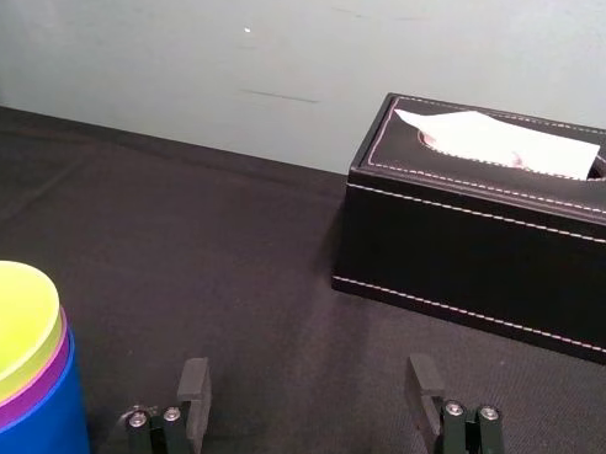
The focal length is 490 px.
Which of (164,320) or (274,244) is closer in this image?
(164,320)

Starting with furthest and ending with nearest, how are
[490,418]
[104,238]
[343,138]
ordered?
[343,138]
[104,238]
[490,418]

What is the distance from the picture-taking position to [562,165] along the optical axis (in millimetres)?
285

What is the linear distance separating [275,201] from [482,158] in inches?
6.94

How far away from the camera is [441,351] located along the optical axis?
299 mm

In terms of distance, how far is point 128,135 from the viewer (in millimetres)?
488

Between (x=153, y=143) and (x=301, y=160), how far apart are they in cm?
32.4

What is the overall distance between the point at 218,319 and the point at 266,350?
38mm

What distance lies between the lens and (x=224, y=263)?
1.139ft

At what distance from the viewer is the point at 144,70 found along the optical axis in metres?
0.758

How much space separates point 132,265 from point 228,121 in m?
0.469

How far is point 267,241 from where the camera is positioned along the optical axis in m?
0.370

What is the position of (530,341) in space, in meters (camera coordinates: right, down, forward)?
(0.139, 0.070, 0.306)

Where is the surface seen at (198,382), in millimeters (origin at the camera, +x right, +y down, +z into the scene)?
(-35, 52, 163)

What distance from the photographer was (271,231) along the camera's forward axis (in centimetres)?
38.0

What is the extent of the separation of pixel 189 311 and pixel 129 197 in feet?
0.473

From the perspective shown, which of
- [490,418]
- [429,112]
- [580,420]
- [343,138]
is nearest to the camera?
[490,418]

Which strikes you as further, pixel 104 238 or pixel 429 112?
pixel 104 238

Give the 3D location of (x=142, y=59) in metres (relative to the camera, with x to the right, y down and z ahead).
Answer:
(-0.255, -0.265, 0.747)

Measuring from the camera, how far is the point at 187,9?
0.680m

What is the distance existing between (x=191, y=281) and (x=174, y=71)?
0.514m

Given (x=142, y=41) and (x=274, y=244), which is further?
(x=142, y=41)

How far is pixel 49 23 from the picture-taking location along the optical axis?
2.496 ft
